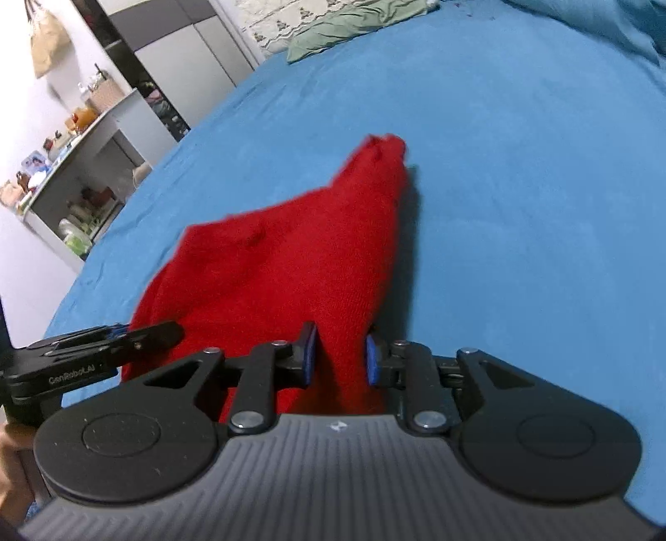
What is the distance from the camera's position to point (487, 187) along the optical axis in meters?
0.21

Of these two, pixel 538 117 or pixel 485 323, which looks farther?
pixel 538 117

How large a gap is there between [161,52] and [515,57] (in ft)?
5.12

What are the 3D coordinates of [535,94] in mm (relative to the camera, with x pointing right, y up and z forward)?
(228, 198, 264)

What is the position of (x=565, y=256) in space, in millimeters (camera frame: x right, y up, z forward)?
(137, 5, 150)

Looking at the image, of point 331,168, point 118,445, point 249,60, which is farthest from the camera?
point 249,60

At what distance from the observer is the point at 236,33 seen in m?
1.29

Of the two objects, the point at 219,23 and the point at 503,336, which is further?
the point at 219,23

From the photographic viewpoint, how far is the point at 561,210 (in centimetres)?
17.0

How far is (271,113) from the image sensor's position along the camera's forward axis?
635 millimetres

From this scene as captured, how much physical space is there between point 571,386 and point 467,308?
7.6 cm

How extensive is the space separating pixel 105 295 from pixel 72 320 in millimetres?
155

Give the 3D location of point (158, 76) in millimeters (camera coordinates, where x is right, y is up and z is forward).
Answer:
(-854, 903, 1097)

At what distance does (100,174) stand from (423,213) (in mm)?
1460

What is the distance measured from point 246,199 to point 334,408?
0.32 m

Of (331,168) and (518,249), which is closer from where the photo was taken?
(518,249)

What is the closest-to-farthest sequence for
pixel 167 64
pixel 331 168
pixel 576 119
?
pixel 576 119 → pixel 331 168 → pixel 167 64

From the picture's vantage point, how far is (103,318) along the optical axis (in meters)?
0.38

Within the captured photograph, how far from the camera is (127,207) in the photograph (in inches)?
28.03

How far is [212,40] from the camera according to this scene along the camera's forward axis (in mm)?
1366

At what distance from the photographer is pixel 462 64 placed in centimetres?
39.9

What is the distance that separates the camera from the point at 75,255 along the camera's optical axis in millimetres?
1012

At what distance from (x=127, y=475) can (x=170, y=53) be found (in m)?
1.77
